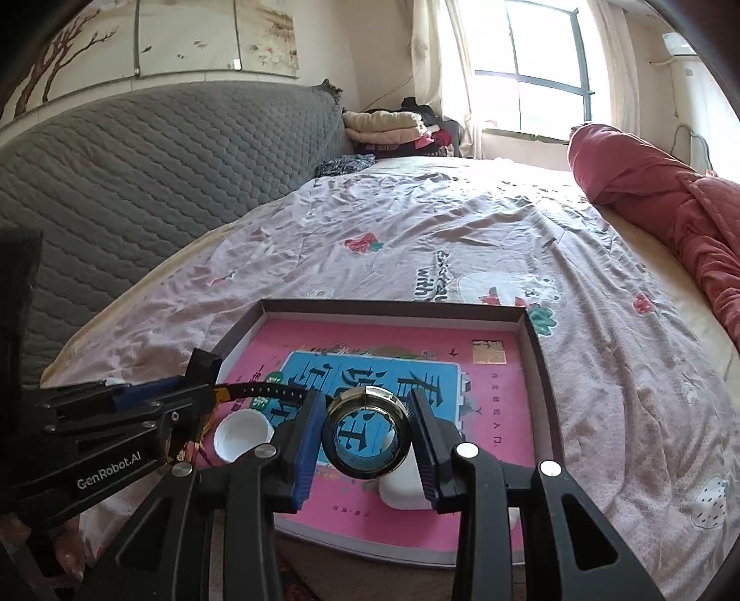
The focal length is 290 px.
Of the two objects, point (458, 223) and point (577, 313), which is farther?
point (458, 223)

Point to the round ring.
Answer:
(366, 432)

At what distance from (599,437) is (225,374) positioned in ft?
1.156

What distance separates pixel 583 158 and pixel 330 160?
1.210m

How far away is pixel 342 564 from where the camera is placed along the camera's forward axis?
125 mm

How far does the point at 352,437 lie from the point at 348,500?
50 mm

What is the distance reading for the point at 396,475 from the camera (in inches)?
5.99

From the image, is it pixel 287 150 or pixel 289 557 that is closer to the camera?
pixel 289 557

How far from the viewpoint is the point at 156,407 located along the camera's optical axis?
4.08 inches

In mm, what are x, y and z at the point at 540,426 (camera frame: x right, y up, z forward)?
(124, -74, 167)

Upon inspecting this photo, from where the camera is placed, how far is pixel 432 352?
0.857 feet

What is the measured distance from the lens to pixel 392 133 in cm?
148.9

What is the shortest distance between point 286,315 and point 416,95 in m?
2.609

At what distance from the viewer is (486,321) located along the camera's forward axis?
26.6 centimetres

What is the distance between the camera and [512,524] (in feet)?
0.377

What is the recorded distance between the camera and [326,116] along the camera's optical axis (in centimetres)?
128.6

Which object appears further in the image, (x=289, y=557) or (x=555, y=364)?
(x=555, y=364)

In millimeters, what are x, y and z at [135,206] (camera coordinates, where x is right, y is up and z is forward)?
(-585, 296, 491)
